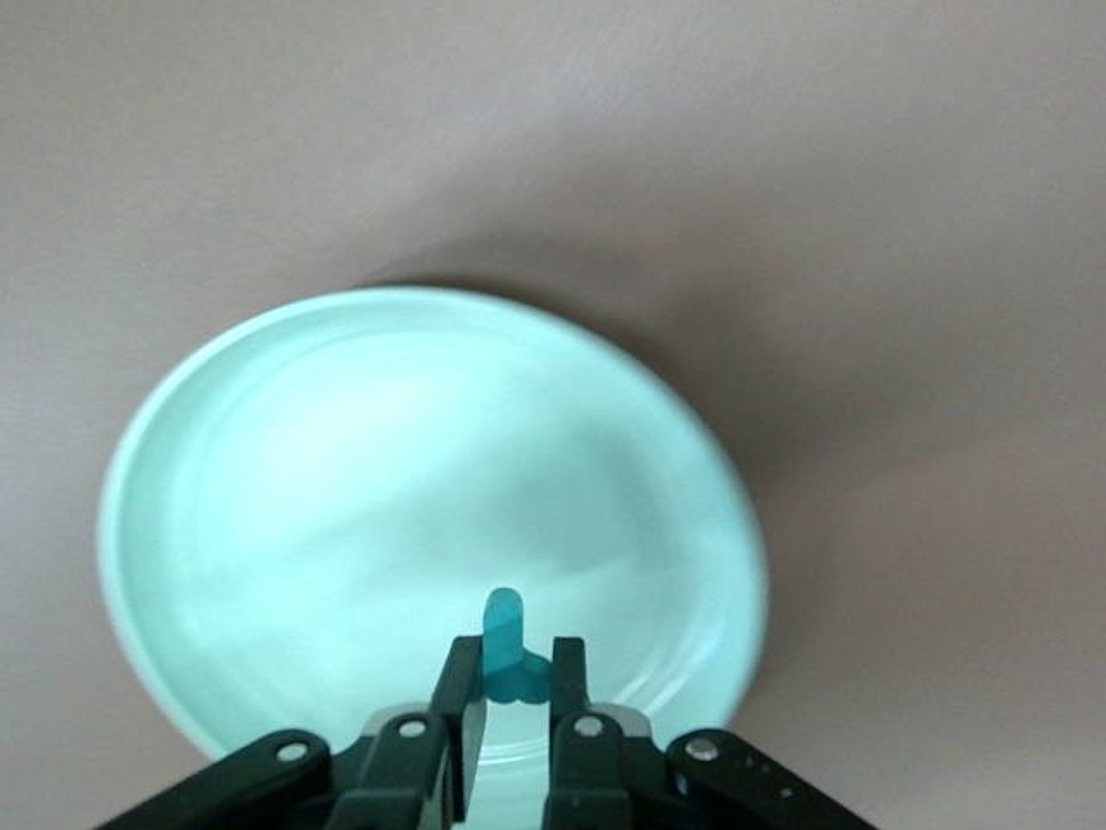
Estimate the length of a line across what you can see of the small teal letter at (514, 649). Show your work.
True size ≈ 2.6 cm
Opposite edges: (514, 590), (514, 701)
Size in pixels = 701 - 590 = 111 px
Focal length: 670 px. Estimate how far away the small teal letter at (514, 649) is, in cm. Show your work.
Depth = focal length · true size / size in pixels = 670 · 2.6 / 111 = 15.7 cm
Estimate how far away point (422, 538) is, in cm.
21.7
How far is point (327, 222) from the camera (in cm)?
18.8
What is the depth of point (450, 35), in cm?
17.0
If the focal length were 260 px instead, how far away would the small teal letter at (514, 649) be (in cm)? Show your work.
Depth = focal length · true size / size in pixels = 260 · 2.6 / 111 = 6.1 cm
